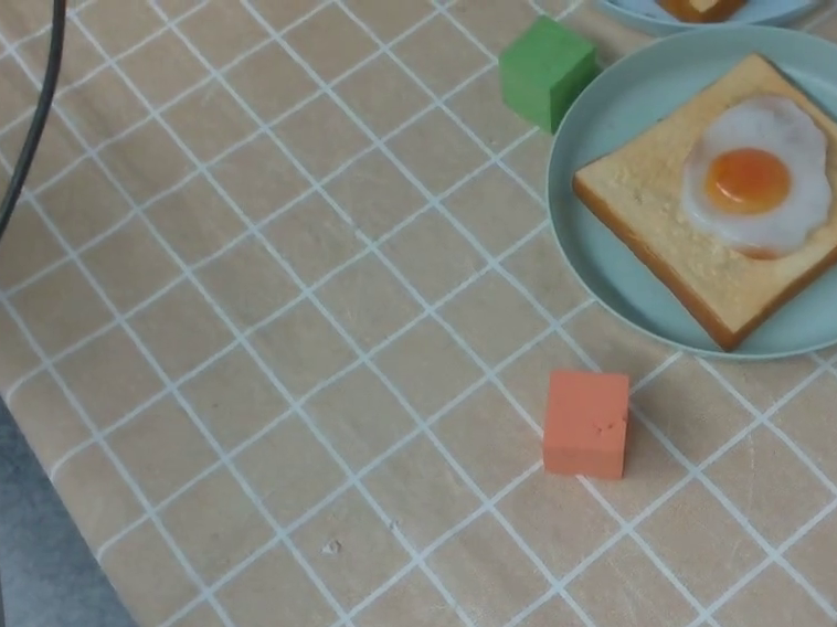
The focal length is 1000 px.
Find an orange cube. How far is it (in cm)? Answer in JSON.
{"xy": [587, 395], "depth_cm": 42.3}
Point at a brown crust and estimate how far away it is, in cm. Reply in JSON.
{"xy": [724, 335], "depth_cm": 45.0}
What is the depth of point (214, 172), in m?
0.527
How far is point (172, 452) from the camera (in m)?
0.466
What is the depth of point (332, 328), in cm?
48.5
